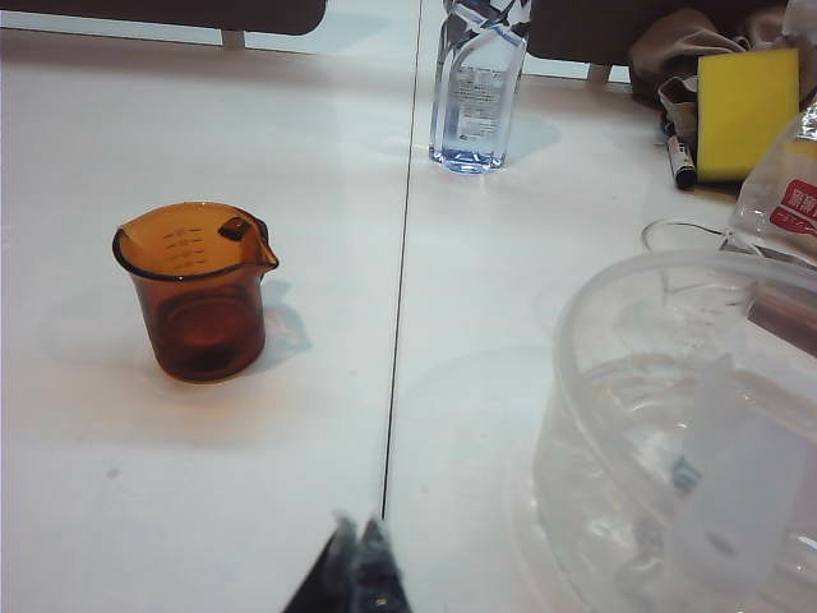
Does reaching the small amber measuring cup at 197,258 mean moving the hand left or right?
Left.
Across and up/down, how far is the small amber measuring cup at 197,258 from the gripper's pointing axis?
Left: 9.7 centimeters; down: 4.2 centimeters.
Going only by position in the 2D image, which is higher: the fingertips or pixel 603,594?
The fingertips.
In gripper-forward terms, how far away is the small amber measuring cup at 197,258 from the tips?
18.0 centimeters.
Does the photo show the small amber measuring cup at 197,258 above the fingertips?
Yes.
